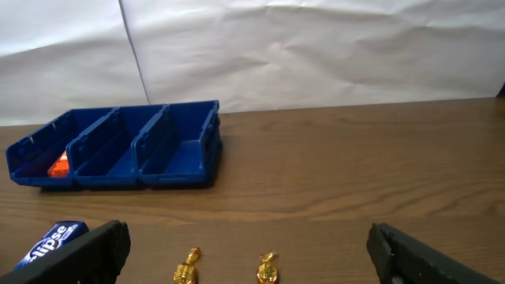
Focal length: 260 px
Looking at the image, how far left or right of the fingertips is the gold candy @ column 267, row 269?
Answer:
Right by 0.6 in.
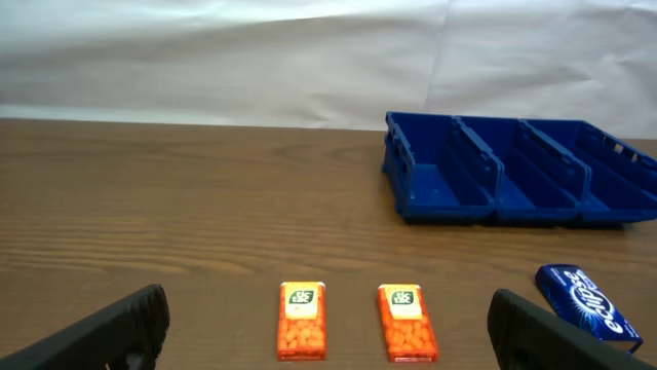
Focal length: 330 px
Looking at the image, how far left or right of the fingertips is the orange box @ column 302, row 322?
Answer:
Left by 0.9 in.
